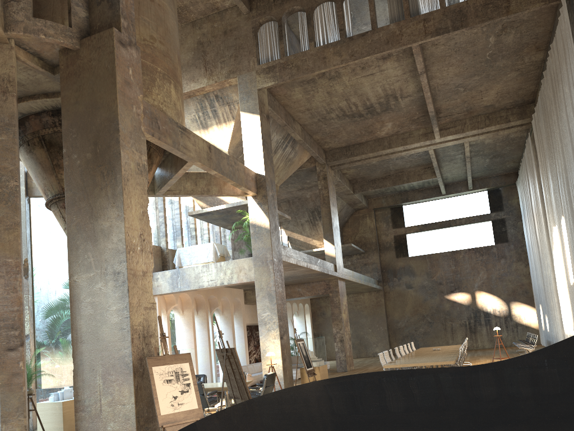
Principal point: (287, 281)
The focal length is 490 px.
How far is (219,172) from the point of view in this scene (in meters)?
11.9

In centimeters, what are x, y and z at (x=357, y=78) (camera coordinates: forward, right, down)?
(1526, 218, -631)

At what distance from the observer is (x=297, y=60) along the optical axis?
13.8m

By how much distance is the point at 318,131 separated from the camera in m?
19.0

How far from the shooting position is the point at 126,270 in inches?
275

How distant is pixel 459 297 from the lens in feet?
90.8

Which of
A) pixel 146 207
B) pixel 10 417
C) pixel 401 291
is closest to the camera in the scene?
pixel 10 417

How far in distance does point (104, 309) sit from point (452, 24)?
10926mm

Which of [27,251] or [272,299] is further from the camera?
[272,299]

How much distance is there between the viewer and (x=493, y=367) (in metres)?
1.07

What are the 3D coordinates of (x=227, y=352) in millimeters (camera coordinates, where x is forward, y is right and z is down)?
(8623, -1045, 1233)

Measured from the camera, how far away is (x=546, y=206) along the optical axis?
17.3 m

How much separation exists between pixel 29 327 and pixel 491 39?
47.3 ft

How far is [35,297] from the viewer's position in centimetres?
4469

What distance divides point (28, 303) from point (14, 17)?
6.76 metres

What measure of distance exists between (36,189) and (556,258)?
16.1 metres

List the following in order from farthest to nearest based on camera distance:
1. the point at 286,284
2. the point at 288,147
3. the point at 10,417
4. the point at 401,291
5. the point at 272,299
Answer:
the point at 401,291, the point at 286,284, the point at 288,147, the point at 272,299, the point at 10,417

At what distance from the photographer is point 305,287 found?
21.0 metres

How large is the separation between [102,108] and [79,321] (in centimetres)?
319

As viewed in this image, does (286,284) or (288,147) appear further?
(286,284)

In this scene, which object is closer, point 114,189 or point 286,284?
point 114,189

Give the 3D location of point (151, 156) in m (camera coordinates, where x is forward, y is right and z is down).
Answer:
(10.78, -2.96, -2.74)

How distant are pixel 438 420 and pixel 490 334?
28359mm
